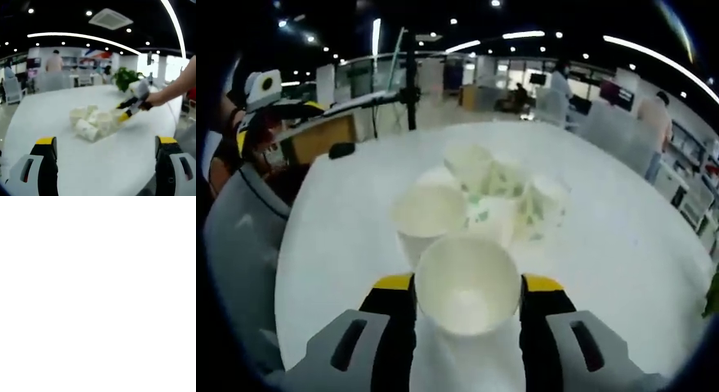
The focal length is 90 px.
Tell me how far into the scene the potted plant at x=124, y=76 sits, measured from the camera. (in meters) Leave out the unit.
0.76
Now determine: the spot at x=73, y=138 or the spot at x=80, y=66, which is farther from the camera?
spot at x=80, y=66
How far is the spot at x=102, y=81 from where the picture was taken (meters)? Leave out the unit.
3.38
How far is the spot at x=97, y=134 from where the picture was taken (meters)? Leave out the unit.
0.32
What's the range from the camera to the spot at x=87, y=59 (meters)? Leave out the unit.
5.27
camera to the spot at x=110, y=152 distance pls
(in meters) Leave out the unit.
0.26
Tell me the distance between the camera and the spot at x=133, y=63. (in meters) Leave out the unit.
5.58
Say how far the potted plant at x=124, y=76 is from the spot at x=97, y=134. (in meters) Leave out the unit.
0.61
